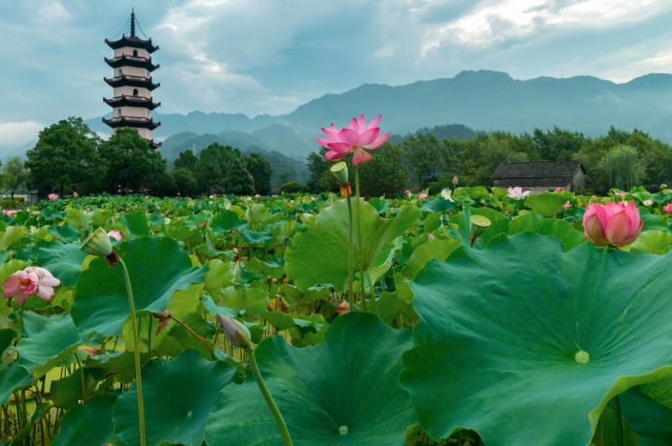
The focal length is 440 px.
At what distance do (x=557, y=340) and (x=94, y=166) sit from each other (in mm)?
33493

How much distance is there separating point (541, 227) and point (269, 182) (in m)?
50.7

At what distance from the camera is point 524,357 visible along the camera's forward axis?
2.08ft

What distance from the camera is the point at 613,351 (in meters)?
0.62

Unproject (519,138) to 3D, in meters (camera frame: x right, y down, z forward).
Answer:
(18.37, -8.80, 46.72)

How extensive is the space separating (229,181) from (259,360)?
1659 inches

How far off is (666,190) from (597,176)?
33923mm

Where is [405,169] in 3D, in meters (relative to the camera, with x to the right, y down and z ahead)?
(5.81, -4.78, 38.68)

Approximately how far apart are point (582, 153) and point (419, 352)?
4610 centimetres

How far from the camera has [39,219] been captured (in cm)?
372

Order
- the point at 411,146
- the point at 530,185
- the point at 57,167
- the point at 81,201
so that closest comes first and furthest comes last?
the point at 81,201, the point at 57,167, the point at 530,185, the point at 411,146

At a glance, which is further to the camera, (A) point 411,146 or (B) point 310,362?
(A) point 411,146

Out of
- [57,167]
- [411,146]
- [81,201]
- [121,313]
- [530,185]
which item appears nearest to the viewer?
[121,313]

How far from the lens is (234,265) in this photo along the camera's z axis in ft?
5.10

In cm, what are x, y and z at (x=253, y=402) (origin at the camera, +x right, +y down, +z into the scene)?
(-12, 26, 66)

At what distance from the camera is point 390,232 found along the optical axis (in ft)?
3.57

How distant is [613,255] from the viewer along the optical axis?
29.8 inches

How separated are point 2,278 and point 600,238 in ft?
4.18

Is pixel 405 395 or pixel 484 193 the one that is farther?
pixel 484 193

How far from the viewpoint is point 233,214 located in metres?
2.68

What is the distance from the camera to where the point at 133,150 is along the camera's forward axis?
109ft

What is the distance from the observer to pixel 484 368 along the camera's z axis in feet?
2.01

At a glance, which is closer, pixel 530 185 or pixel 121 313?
pixel 121 313
